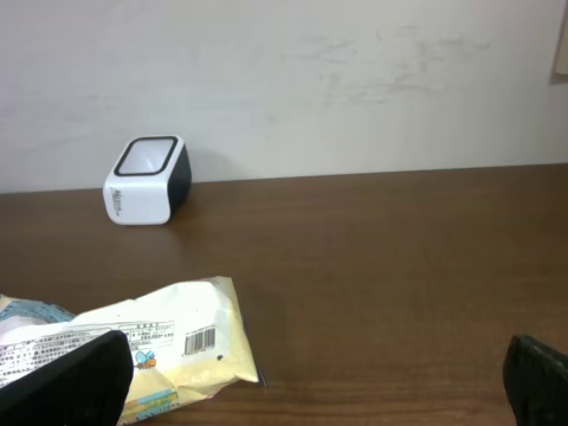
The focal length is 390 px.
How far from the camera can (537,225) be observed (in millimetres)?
439

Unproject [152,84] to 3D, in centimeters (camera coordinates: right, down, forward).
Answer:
(-19.6, -19.2, 59.0)

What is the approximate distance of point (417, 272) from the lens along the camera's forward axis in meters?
0.388

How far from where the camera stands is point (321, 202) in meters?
0.548

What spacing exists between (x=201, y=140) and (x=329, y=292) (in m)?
0.362

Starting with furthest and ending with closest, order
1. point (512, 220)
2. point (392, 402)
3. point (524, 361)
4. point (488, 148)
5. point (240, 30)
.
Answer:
point (488, 148)
point (240, 30)
point (512, 220)
point (392, 402)
point (524, 361)

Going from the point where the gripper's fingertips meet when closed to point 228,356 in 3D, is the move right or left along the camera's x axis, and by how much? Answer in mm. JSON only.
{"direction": "left", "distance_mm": 45}

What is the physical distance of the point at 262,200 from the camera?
0.571m

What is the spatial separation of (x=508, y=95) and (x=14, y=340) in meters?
0.637

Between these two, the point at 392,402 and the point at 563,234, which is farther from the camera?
the point at 563,234

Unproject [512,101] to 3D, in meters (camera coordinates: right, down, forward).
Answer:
(0.347, -0.170, 0.551)

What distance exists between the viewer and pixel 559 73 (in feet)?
1.712

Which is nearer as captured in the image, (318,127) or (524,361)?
(524,361)

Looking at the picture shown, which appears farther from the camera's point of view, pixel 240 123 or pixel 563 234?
pixel 240 123

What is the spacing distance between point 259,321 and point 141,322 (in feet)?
0.349

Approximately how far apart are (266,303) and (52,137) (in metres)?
0.491

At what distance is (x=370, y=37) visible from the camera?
20.81 inches

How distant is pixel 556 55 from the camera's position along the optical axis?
1.680 ft

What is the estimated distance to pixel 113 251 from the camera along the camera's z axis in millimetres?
487

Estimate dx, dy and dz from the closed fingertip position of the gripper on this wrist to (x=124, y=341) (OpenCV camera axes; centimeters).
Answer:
(-4.6, -0.3, 0.2)

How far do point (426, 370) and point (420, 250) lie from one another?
0.538 feet

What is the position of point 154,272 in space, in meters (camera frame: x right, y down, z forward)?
(-0.142, 0.066, 0.439)

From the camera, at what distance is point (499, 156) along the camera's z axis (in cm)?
59.4

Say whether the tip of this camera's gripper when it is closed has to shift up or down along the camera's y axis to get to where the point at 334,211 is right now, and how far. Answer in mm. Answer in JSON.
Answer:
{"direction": "up", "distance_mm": 37}

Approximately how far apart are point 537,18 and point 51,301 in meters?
0.692

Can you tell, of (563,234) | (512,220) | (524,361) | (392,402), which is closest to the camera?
(524,361)

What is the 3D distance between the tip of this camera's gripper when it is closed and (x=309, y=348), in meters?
0.237
